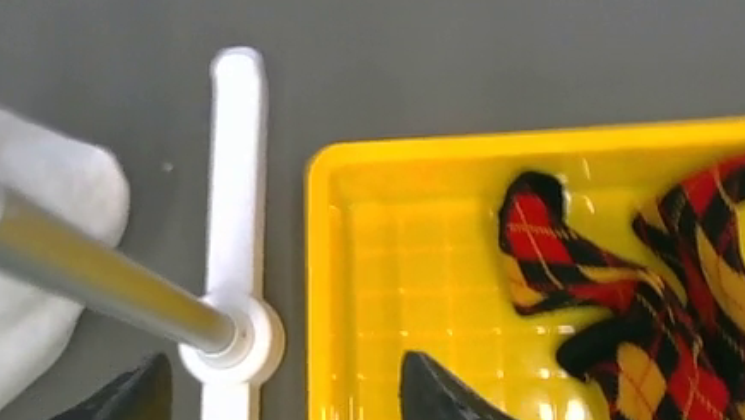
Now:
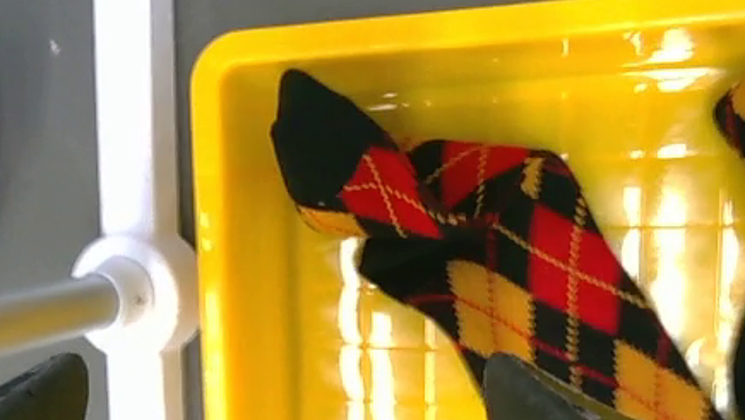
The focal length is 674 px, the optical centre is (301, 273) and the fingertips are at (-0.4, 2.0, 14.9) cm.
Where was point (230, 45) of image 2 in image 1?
[338, 151]
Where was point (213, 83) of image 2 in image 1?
[325, 176]
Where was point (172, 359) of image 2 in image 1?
[254, 390]
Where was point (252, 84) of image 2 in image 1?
[352, 180]
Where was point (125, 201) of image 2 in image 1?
[229, 270]
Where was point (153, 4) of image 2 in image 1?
[259, 140]
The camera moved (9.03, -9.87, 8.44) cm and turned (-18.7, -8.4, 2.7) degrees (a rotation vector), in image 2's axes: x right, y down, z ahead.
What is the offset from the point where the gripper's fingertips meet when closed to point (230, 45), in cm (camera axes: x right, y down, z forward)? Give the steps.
In image 1: (338, 151)
Lens distortion: small
Corrected for the turn = (338, 151) rotated by (18.7, 8.4, -2.7) degrees = (438, -110)
Parallax in x = 438 - 230 = 208 px
Pixels from centre = 438 - 301 = 137 px
Depth = (focal length * move right - pixels from centre * move ahead) / parallax = (674 * 9.03 - 137 * 8.44) / 208 = (6086.22 - 1156.28) / 208 = 4929.94 / 208 = 23.7 cm
Right of the camera = (x - centre x) * depth / focal length = (230 - 301) * 23.7 / 674 = -2.5 cm
Down from the camera = (y - centre y) * depth / focal length = (45 - 273) * 23.7 / 674 = -8.0 cm
Offset = (right, down, depth) - fingertips = (-2.5, -8.0, 23.7) - (-0.4, 2.0, 14.9) = (-2.1, -10.0, 8.8) cm
Would the fingertips close on that exact spot? no
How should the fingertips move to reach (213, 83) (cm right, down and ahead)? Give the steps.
In image 1: (325, 176)
Lens distortion: small
Corrected for the turn = (325, 176) rotated by (18.7, 8.4, -2.7) degrees = (423, -77)
Parallax in x = 423 - 213 = 210 px
Pixels from centre = 423 - 301 = 122 px
Depth = (focal length * move right - pixels from centre * move ahead) / parallax = (674 * 9.03 - 122 * 8.44) / 210 = (6086.22 - 1029.68) / 210 = 5056.54 / 210 = 24.1 cm
Right of the camera = (x - centre x) * depth / focal length = (213 - 301) * 24.1 / 674 = -3.1 cm
Down from the camera = (y - centre y) * depth / focal length = (83 - 273) * 24.1 / 674 = -6.8 cm
Offset = (right, down, depth) - fingertips = (-3.1, -6.8, 24.1) - (-0.4, 2.0, 14.9) = (-2.7, -8.8, 9.2) cm
Would the fingertips close on that exact spot? no
